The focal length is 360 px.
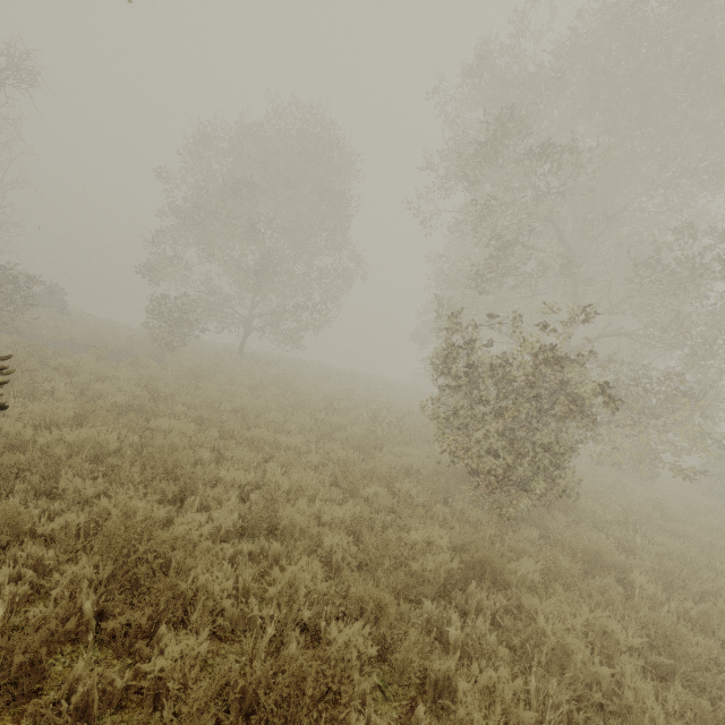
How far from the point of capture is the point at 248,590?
3.68m

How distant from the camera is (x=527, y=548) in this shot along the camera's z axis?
5.48 metres

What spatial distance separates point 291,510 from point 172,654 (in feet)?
6.73

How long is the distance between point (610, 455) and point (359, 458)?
6.94m

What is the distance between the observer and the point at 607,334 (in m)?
13.1

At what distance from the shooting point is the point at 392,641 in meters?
3.32

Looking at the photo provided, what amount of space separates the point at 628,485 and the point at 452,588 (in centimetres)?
1069

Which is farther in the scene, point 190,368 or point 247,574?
point 190,368

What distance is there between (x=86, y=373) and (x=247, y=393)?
4.78 meters

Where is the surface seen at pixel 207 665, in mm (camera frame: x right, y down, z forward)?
(-1274, 2496, 2986)

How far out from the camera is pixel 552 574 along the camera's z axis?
489cm

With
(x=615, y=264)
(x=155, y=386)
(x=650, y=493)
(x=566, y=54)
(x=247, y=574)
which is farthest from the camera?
(x=615, y=264)

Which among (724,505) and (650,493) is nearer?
(650,493)

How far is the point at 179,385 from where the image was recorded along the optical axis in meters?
10.4

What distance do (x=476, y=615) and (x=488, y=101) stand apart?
17.4 meters

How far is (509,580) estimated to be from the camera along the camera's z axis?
4.44 metres

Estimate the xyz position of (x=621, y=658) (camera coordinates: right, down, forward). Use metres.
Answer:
(2.58, 2.96, 3.62)

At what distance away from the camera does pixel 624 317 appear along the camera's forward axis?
2000cm

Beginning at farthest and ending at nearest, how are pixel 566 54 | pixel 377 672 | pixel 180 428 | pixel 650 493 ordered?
1. pixel 566 54
2. pixel 650 493
3. pixel 180 428
4. pixel 377 672

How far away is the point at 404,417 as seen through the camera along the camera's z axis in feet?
45.9

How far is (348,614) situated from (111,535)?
7.74 feet

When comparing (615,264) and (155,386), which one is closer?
(155,386)

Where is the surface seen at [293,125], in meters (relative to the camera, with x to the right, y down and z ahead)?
(-3.49, -12.08, 18.45)
